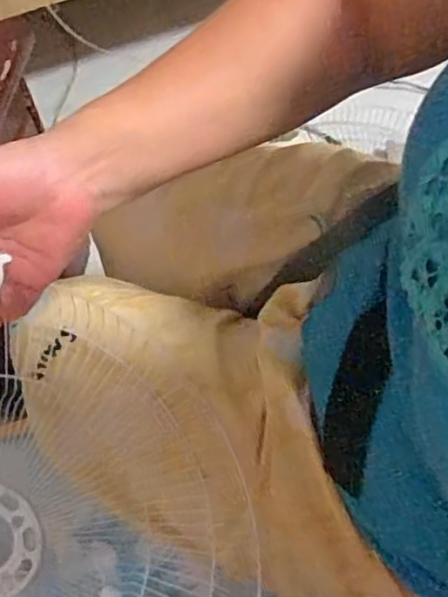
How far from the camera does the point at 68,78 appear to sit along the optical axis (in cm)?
123.6

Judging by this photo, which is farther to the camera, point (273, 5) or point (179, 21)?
point (179, 21)

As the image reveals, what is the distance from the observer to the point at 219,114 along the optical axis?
355mm

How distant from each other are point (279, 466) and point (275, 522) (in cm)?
4.0

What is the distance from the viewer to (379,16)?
0.360 metres

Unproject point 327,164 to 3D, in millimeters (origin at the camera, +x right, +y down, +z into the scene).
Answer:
(85, -114, 534)

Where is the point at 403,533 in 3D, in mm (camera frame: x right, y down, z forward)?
(106, 143, 372)

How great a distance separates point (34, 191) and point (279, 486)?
260 millimetres

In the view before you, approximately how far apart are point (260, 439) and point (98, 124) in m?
0.241

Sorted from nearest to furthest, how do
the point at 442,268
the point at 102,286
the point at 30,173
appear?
the point at 442,268 → the point at 30,173 → the point at 102,286

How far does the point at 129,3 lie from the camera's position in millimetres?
1116

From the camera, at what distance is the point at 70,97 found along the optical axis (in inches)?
48.88

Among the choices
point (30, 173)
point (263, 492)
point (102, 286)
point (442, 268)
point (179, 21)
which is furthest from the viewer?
point (179, 21)

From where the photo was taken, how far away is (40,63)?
121.9 centimetres

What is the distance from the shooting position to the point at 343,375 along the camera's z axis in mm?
382

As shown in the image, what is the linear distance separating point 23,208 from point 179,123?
101 mm

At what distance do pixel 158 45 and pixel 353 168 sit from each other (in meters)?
0.922

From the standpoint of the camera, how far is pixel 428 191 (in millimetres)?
291

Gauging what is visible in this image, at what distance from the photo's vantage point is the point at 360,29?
36.5 centimetres

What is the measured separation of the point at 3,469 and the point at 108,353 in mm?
211

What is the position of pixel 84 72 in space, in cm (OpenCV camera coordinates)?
(-29.9, -47.7, 125.8)

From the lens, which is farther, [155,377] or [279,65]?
[155,377]

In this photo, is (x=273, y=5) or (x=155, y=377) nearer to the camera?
(x=273, y=5)
